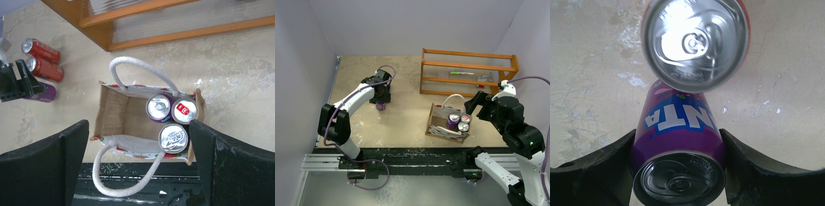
can u tell if the canvas bag at [114, 112] is left or right of gripper
Answer in a sentence.
=> To grasp the canvas bag at [114, 112], the jaws have to slide left.
What is the remaining forward travel for the fingers to reach the canvas bag at [114, 112]? Answer in a sentence.
=> The forward distance from the fingertips along the gripper's axis to the canvas bag at [114, 112] is 17.5 cm.
